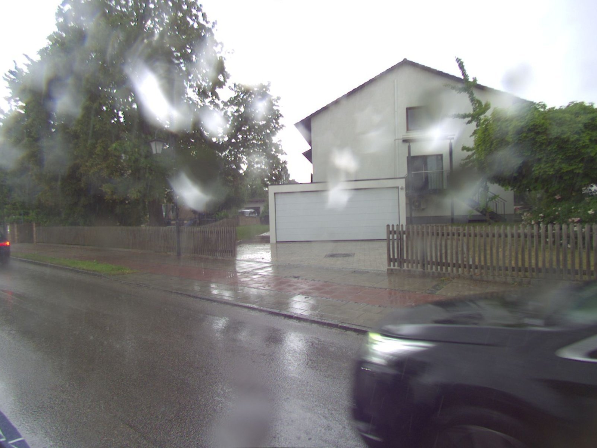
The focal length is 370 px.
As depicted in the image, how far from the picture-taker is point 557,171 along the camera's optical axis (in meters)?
9.79

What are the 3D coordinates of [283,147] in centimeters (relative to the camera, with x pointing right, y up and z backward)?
(-94, 448, -2247)

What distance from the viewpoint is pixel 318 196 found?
16.7 m

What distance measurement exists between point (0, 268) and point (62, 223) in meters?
10.0

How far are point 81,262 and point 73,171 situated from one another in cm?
942

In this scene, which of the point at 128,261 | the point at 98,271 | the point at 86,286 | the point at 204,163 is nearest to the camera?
the point at 86,286

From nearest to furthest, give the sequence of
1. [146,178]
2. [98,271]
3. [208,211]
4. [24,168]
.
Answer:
1. [98,271]
2. [146,178]
3. [24,168]
4. [208,211]

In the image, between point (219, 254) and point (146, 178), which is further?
point (146, 178)

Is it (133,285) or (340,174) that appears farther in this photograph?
(340,174)

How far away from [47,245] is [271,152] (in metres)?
15.0

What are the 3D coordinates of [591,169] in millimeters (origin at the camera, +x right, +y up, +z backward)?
(7150, 1298, -9461)

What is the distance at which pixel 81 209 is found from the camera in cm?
1982

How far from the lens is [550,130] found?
9.72 metres

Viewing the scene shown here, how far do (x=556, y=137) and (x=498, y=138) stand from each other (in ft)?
4.81

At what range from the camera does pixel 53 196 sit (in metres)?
19.1

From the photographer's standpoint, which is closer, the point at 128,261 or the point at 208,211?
the point at 128,261

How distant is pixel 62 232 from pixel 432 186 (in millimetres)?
21447

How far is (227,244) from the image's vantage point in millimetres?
12245

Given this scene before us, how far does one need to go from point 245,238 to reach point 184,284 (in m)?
9.81

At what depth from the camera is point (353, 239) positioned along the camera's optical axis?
16.5 metres

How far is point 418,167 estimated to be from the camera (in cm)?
2182

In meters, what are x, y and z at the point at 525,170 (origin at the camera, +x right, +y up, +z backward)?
(6.34, 1.46, -10.76)

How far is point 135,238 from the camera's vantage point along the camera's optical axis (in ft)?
51.9
